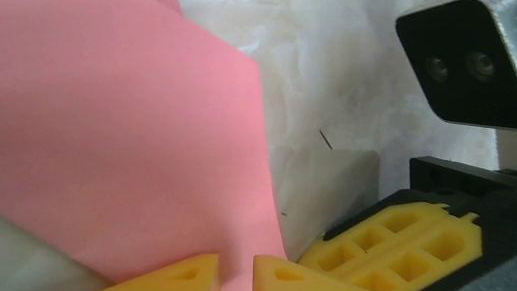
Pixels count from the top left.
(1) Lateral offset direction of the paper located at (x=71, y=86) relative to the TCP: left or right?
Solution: From what I can see, left.
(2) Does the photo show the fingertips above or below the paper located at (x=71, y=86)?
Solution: In the photo, the fingertips are below the paper located at (x=71, y=86).
